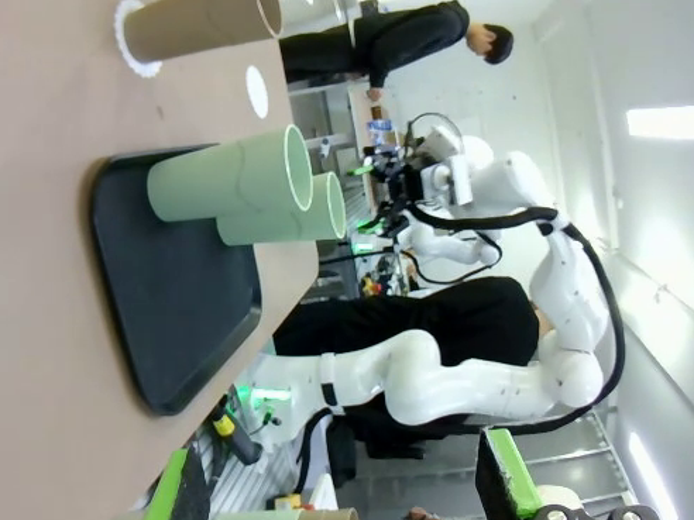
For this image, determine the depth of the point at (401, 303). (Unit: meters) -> The depth is 1.395 meters.
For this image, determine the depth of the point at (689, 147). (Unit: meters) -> The depth is 2.476 meters.
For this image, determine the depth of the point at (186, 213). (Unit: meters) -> The depth is 0.512 meters.
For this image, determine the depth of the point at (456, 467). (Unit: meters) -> The depth is 3.931 meters.
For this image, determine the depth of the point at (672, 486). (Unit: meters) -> The depth is 2.766 meters.
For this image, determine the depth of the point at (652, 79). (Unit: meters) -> The depth is 2.738 meters.
